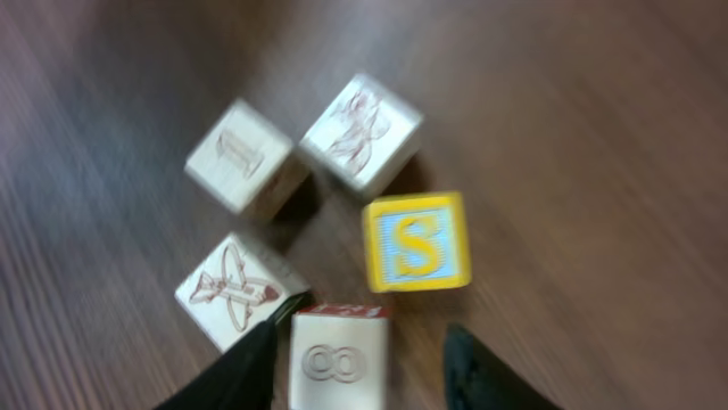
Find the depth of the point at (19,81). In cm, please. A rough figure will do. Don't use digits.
eighteen centimetres

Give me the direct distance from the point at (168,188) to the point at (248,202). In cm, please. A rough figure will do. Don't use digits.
six centimetres

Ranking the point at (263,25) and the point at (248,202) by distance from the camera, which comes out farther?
the point at (263,25)

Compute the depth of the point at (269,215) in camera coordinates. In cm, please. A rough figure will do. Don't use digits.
fifteen centimetres

